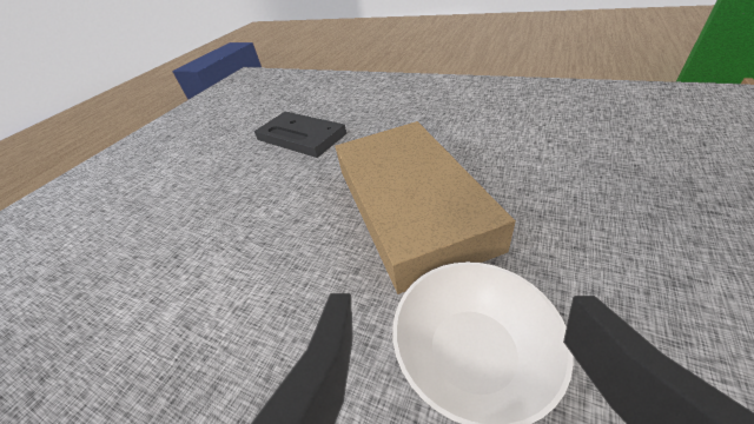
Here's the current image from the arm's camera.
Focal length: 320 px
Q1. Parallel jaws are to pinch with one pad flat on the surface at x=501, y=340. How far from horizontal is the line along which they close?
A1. About 90°.

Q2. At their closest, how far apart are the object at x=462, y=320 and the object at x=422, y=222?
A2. About 11 millimeters.

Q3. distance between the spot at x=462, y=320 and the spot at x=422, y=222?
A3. About 90 millimeters.

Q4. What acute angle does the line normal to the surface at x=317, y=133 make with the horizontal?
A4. About 90°.

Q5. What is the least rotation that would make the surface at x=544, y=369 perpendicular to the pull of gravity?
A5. About 52°.

